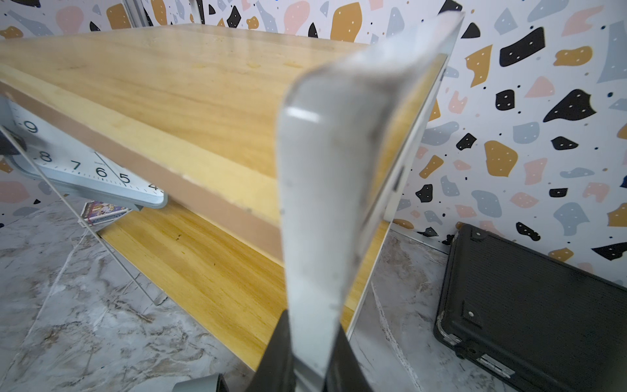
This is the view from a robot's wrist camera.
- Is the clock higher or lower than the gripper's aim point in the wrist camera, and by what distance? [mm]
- 2 millimeters up
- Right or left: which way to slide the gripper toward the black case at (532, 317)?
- right
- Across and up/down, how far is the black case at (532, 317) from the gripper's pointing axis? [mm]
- 300 millimeters to the right, then 182 millimeters down
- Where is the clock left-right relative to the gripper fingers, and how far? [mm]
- 248 millimeters to the left
